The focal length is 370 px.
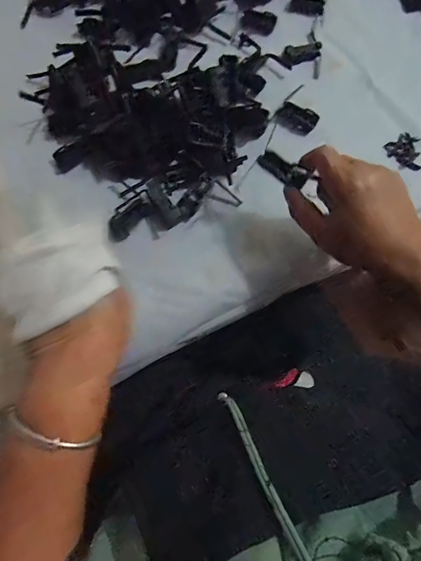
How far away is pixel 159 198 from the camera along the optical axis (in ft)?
1.242

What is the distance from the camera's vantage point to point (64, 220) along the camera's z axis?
36.7cm

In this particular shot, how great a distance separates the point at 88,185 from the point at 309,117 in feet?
0.845

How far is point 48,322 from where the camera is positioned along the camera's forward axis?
10.15 inches

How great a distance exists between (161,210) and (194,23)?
28.8 centimetres

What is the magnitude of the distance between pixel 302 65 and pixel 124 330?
399 millimetres

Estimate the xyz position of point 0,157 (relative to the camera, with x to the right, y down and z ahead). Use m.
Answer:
(-0.229, -0.134, 0.408)

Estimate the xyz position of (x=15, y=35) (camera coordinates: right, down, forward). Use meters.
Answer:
(-0.252, -0.318, 0.484)

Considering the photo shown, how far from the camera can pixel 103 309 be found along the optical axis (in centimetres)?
28.4

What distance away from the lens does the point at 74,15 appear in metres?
0.480

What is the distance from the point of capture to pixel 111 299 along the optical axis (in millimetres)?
291

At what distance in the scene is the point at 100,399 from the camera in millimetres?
266

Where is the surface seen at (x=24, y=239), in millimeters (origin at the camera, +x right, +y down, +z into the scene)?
(-132, -29, 264)

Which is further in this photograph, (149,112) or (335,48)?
(335,48)

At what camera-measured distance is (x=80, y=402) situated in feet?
0.841

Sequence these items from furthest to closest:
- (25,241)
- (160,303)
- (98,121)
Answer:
(98,121) → (160,303) → (25,241)

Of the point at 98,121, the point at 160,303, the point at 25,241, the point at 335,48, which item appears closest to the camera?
the point at 25,241

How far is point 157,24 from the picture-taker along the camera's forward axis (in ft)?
1.580

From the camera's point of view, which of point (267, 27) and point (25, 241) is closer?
point (25, 241)

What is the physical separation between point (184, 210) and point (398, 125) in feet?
0.886

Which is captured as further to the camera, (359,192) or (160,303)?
(160,303)

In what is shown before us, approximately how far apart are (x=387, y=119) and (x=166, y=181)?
0.878ft
